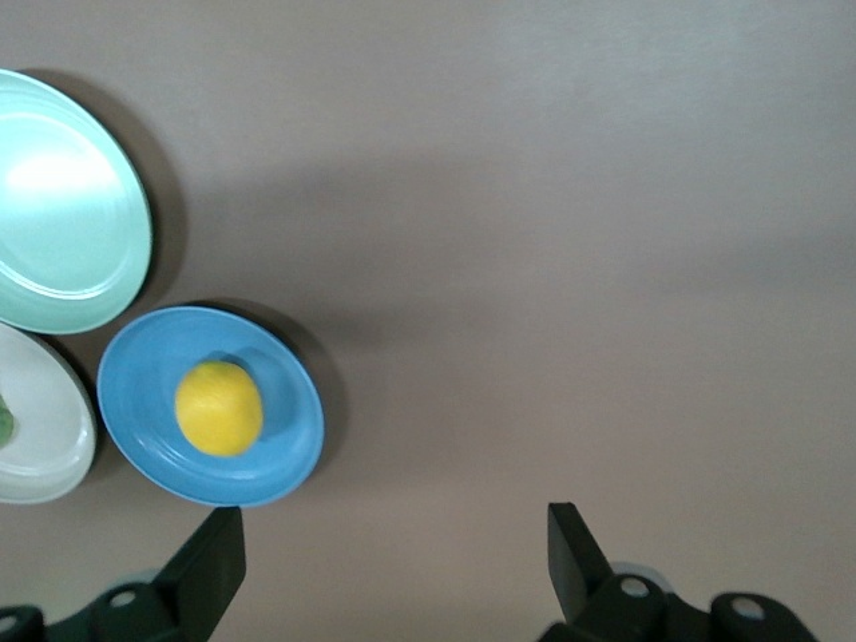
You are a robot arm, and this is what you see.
Locate the lemon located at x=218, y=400 in 3D relative to the camera. Output x, y, z in centimeters, where the axes are x right, y down, z forward.
Answer:
(-16.1, 5.9, 39.1)
